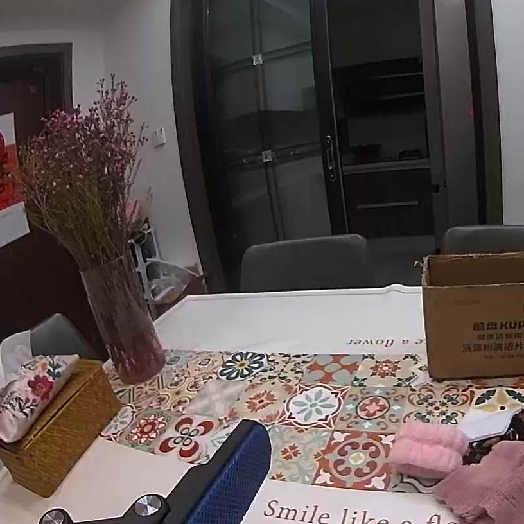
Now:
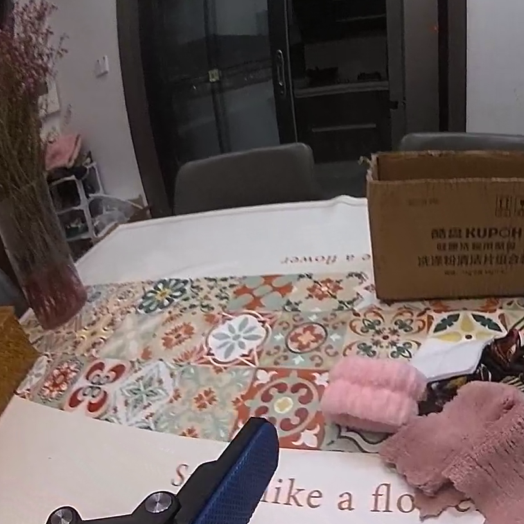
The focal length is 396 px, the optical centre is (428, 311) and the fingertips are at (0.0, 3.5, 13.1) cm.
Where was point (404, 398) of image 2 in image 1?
[452, 452]
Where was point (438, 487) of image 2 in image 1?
[476, 516]
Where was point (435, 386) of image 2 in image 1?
[475, 445]
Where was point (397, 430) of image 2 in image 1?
[447, 475]
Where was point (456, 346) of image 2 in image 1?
[492, 415]
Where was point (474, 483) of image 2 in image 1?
[502, 511]
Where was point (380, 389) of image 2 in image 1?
[435, 445]
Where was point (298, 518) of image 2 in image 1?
out of view
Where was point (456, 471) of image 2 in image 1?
[489, 502]
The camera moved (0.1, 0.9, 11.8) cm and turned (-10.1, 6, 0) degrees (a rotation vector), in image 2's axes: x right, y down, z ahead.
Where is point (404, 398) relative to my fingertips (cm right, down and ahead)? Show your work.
In image 1: (452, 452)
Lens distortion: too large to triangulate
Depth by eye ≈ 30.3 cm
Right of the camera ≈ -1.9 cm
Down from the camera ≈ 6.8 cm
From the fingertips = (right, down, depth) - fingertips = (-1.9, 6.8, 30.3) - (0.0, 3.5, 13.1) = (-1.9, 3.3, 17.2) cm
Would the fingertips close on that exact spot? no
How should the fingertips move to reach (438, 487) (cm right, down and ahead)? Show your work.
In image 1: (476, 516)
Lens distortion: too large to triangulate
Depth by eye ≈ 26.9 cm
Right of the camera ≈ 0.7 cm
Down from the camera ≈ 12.8 cm
From the fingertips = (right, down, depth) - fingertips = (0.7, 12.8, 26.9) - (0.0, 3.5, 13.1) = (0.7, 9.3, 13.8) cm
Would the fingertips close on that exact spot? no
